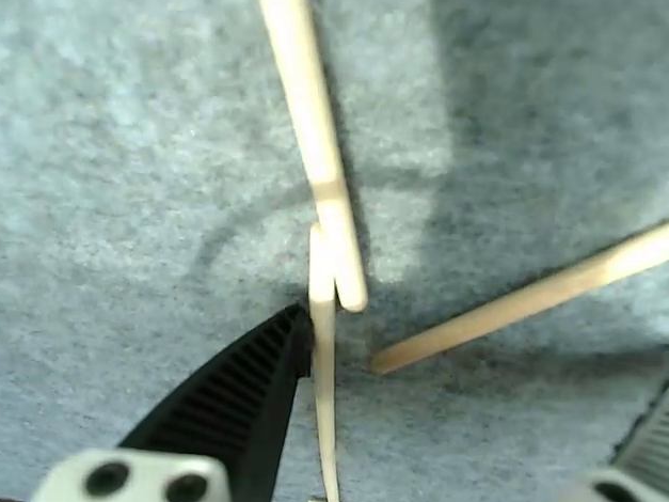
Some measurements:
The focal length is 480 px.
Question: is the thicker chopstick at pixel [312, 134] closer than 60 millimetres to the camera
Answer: Nope.

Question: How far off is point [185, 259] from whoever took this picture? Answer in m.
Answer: 0.133

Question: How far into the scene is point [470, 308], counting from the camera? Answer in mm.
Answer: 136

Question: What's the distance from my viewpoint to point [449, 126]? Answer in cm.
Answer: 10.4

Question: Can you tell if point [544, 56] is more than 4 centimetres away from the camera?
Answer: Yep.

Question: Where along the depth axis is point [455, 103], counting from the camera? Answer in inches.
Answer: 4.0

